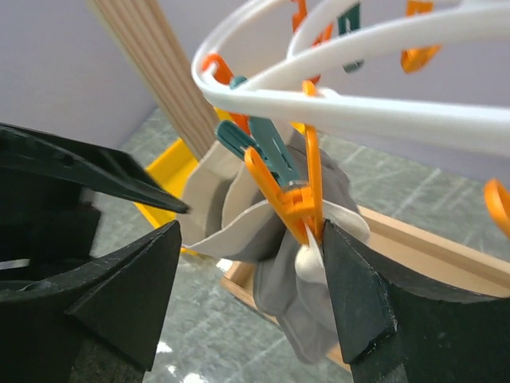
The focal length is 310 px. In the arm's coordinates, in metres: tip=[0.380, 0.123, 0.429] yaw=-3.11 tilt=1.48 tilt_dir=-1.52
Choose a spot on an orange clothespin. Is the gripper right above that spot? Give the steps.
Orange clothespin: at (296, 203)
Spot straight below the gripper: (336, 348)
Gap right in the picture ≈ 0.023 m (measured parallel to the ground, though from here the point appears left of the landing spot)
Gap up in the picture ≈ 0.008 m
Picture right, in the arm's axes = (cos(yaw), sin(yaw)) = (cos(-3.11), sin(-3.11)) = (-1.000, -0.032)
Picture up, in the arm's axes = (-sin(yaw), cos(yaw)) = (0.032, -1.000)
Move = gap right × picture right + gap up × picture up = 0.023 × (-1.000, -0.032) + 0.008 × (0.032, -1.000) = (-0.023, -0.009) m
New position = tip + move = (0.380, 0.123) + (-0.023, -0.009) = (0.357, 0.114) m
Length of the move = √((-0.023)² + (-0.009)²) = 0.025 m
Lined up (within 0.02 m)? 0.025 ≥ 0.02, so no
